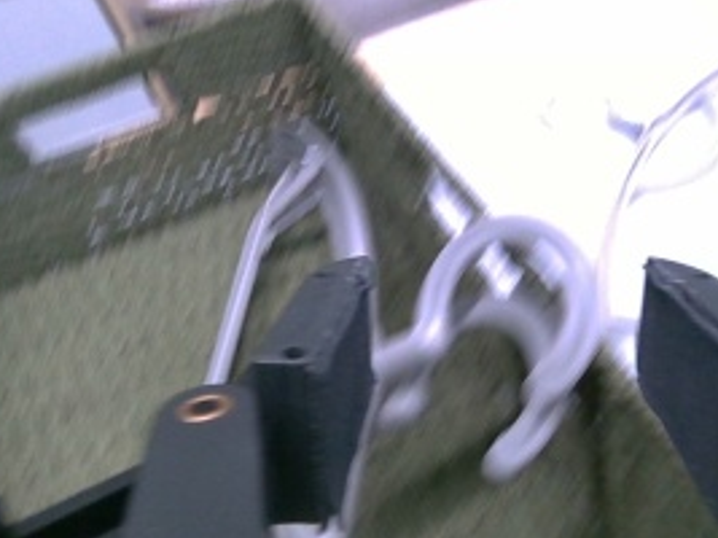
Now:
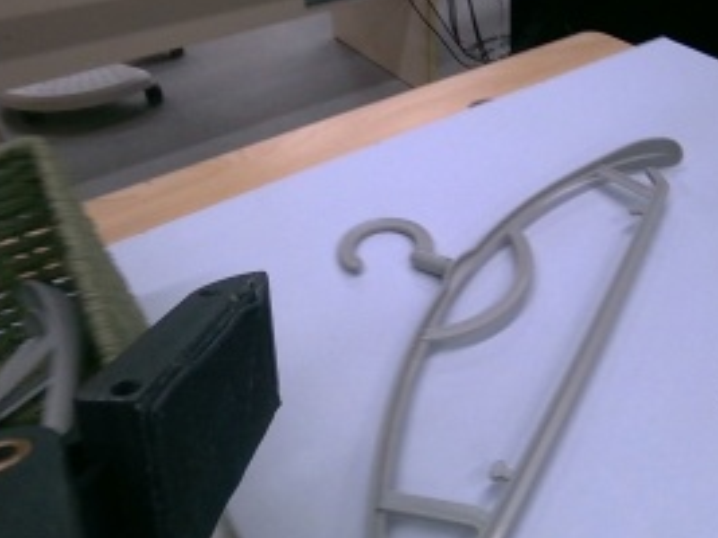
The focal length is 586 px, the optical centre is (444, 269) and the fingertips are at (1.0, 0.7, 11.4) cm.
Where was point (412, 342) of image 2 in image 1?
[622, 187]
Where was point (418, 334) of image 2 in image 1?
[625, 182]
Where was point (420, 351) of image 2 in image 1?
[627, 196]
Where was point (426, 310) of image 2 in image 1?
[628, 164]
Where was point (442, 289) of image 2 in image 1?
[641, 145]
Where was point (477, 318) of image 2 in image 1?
[674, 170]
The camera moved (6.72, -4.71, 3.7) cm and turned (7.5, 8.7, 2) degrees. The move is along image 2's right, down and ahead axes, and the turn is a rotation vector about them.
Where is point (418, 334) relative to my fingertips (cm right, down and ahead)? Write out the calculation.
Same point in image 1: (625, 182)
Lens distortion: small
Without the rotation = (625, 182) rotated by (-7.5, -8.7, -2) degrees = (528, 257)
Shift in x = 528 - 418 = 110 px
Pixels from centre = 528 - 444 = 84 px
Depth = (focal length · move right - pixels from centre · move ahead) / shift = (586 · 6.72 - 84 · 3.7) / 110 = (3937.92 - 310.8) / 110 = 3627.12 / 110 = 33.0 cm
Right of the camera = (x - centre x) · depth / focal length = (418 - 444) · 33.0 / 586 = -1.5 cm
Down from the camera = (y - centre y) · depth / focal length = (334 - 269) · 33.0 / 586 = 3.7 cm
From the fingertips = (right, down, depth) - fingertips = (-1.5, 3.7, 33.0) - (1.0, 0.7, 11.4) = (-2.5, 3.0, 21.6) cm
Between the fingers? no
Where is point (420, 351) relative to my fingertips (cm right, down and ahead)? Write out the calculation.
Same point in image 1: (627, 196)
Lens distortion: small
Without the rotation = (627, 196) rotated by (-7.5, -8.7, -2) degrees = (531, 270)
Shift in x = 531 - 420 = 111 px
Pixels from centre = 531 - 444 = 87 px
Depth = (focal length · move right - pixels from centre · move ahead) / shift = (586 · 6.72 - 87 · 3.7) / 111 = (3937.92 - 321.9) / 111 = 3616.02 / 111 = 32.6 cm
Right of the camera = (x - centre x) · depth / focal length = (420 - 444) · 32.6 / 586 = -1.3 cm
Down from the camera = (y - centre y) · depth / focal length = (351 - 269) · 32.6 / 586 = 4.6 cm
From the fingertips = (right, down, depth) - fingertips = (-1.3, 4.6, 32.6) - (1.0, 0.7, 11.4) = (-2.3, 3.9, 21.2) cm
Between the fingers? no
